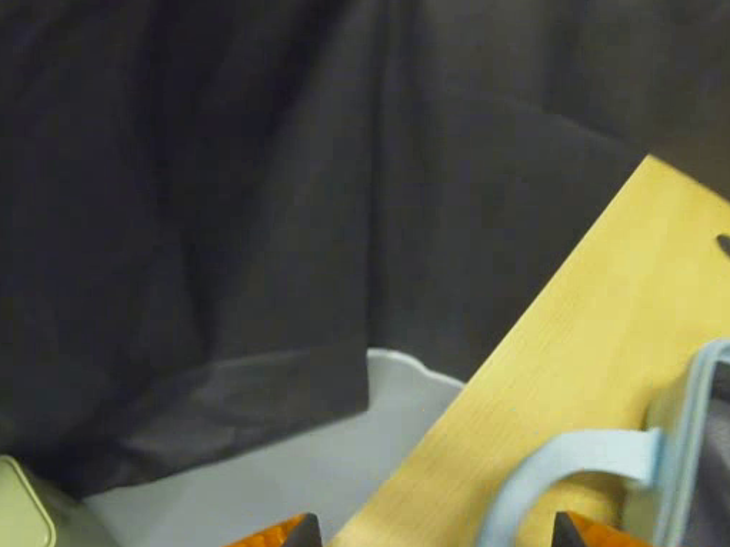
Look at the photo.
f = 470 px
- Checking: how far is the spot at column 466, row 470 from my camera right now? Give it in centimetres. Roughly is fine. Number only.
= 18
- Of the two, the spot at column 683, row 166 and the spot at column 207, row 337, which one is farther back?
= spot at column 207, row 337
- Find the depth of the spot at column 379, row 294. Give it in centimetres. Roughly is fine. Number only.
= 89
